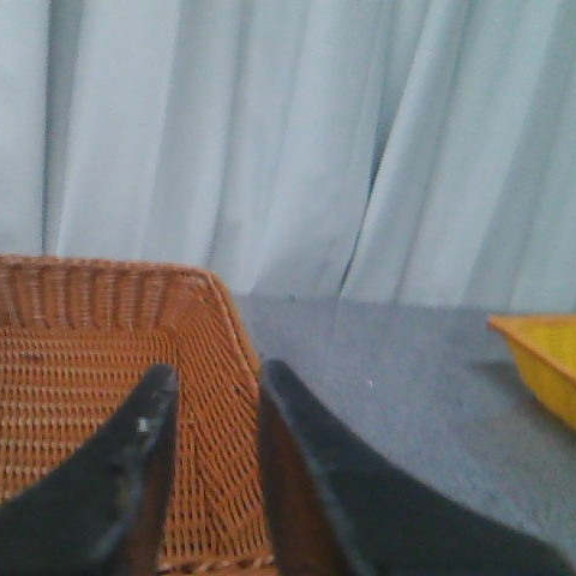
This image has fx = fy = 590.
For the fingertips to be even with the brown wicker basket at (7,354), the arm must advance 31.8 centimeters.
Aligning the TCP with the brown wicker basket at (7,354) requires a shift to the left.
